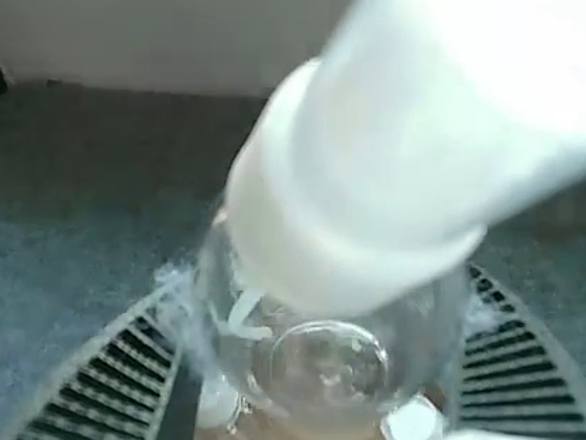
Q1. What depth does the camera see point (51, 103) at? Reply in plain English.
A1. I'd estimate 57.7cm.

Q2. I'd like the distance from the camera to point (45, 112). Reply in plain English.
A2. Roughly 57.1cm from the viewpoint.

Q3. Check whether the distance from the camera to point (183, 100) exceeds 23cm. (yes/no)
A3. yes

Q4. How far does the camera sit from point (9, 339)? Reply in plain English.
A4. That's 42.4cm.

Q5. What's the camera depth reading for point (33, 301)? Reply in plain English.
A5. I'd say 43.9cm.

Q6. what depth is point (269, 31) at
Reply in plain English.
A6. Somewhere near 46.5cm.

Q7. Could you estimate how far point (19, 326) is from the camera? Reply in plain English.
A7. Approximately 42.9cm.

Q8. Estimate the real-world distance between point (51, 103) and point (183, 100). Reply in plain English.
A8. Approximately 13.5cm.

